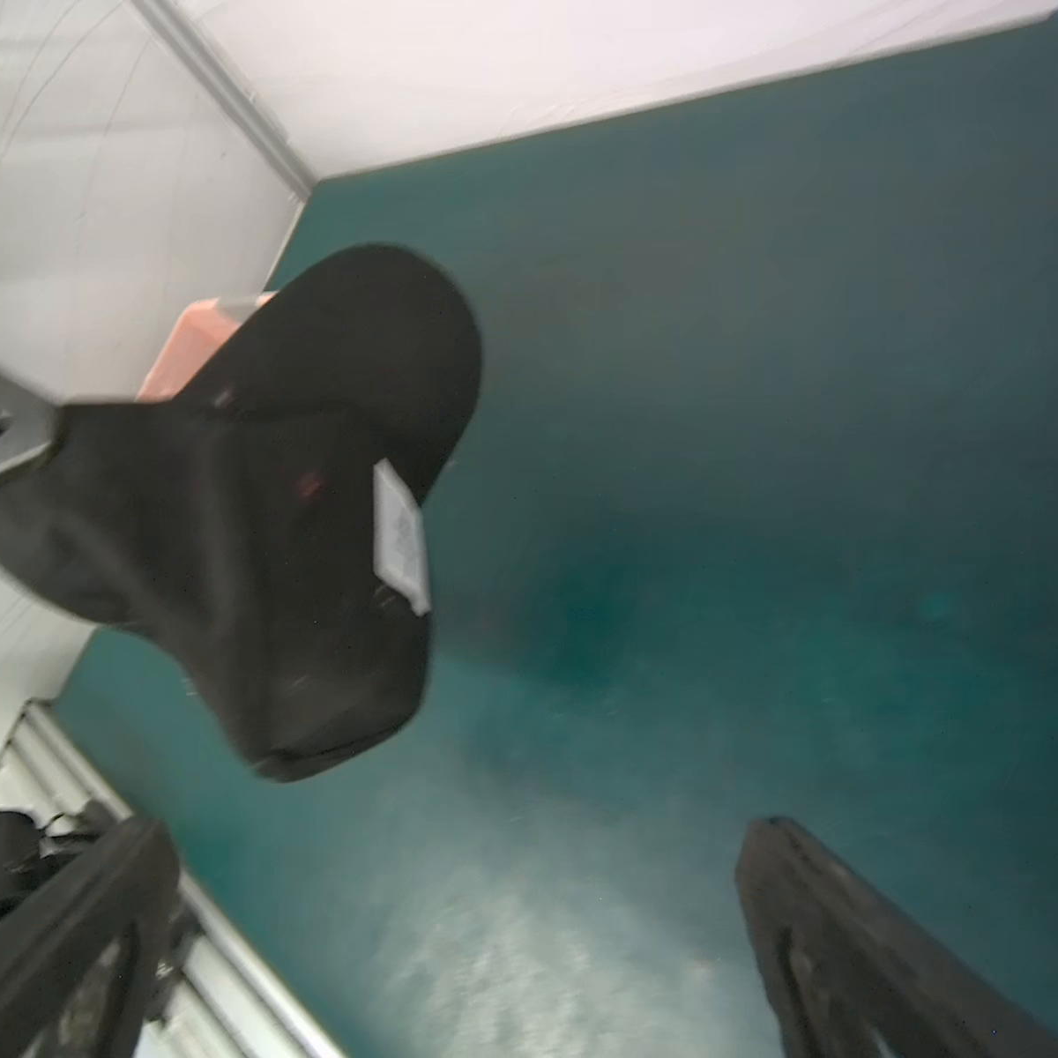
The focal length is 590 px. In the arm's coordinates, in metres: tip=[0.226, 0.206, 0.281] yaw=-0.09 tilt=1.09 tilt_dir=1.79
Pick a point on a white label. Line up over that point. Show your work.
White label: at (399, 534)
Spot straight below the gripper: (728, 884)
Error right in the image ~ -0.074 m
Error up in the image ~ 0.115 m
Image right, in the arm's axes = (cos(yaw), sin(yaw)) = (cos(-0.09), sin(-0.09)) = (0.996, -0.090)
Image up, in the arm's axes = (-sin(yaw), cos(yaw)) = (0.090, 0.996)
Move = error right * image right + error up * image up = -0.074 * (0.996, -0.090) + 0.115 * (0.090, 0.996) = (-0.063, 0.121) m
Target = tip + move = (0.226, 0.206) + (-0.063, 0.121) = (0.163, 0.327) m
Length of the move = sqrt((-0.063)**2 + 0.121**2) = 0.136 m
Lined up already (within 0.02 m)? 0.136 >= 0.02, so no
